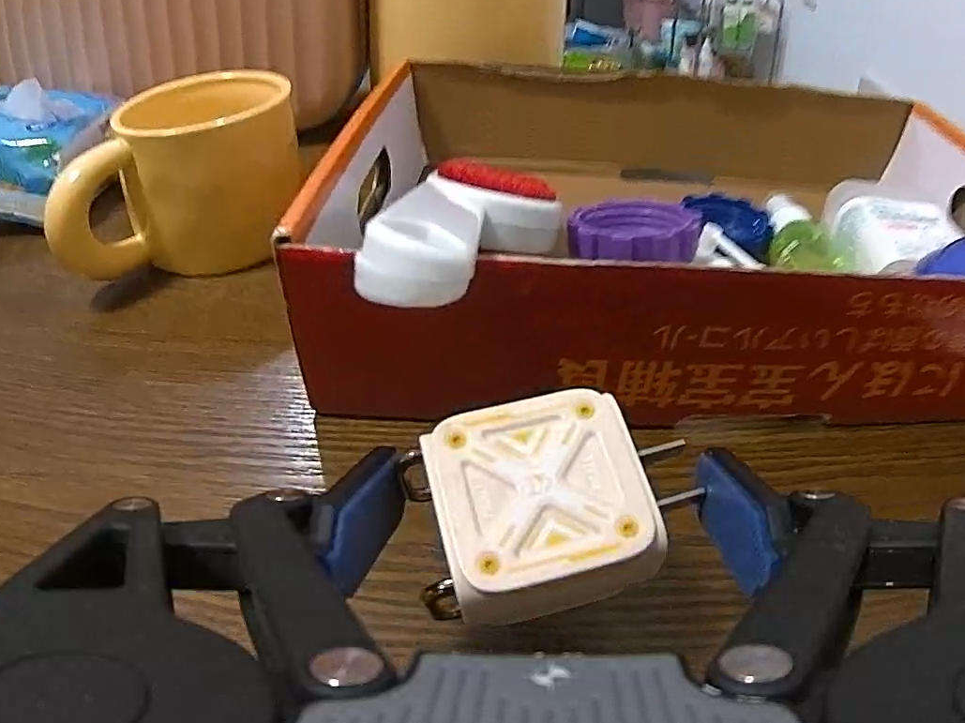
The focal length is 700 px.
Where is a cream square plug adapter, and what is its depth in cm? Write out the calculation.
Position in the image: (543, 504)
Opposite edges: (438, 530), (648, 480)
Span in the image = √((648 - 438)² + (530 - 480)²) = 216 px
Physical span ≈ 4.1 cm
Distance from the camera = focal length × physical span / span in the image = 700 × 4.1 / 216 = 13.3 cm
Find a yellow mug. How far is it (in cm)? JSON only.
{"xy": [200, 175], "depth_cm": 28.9}
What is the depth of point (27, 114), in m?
0.326
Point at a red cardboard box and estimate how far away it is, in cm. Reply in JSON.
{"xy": [698, 340], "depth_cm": 22.1}
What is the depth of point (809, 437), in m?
0.247
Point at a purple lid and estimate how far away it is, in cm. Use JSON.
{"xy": [632, 232], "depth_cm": 27.2}
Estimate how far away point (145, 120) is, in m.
0.321
